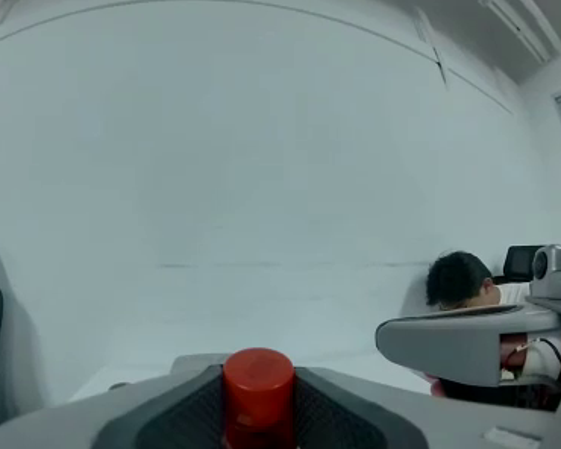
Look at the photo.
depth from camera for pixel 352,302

Approx. 704 millimeters.

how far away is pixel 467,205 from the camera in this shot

Approx. 935 millimeters.

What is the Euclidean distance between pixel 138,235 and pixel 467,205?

Approx. 1326 millimeters.

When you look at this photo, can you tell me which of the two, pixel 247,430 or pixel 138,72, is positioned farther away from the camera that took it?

Pixel 138,72.

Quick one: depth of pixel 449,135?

Approx. 964 millimeters.

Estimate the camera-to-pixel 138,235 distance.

Approx. 568 millimeters.

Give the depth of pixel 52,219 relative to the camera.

Approx. 498 millimeters.

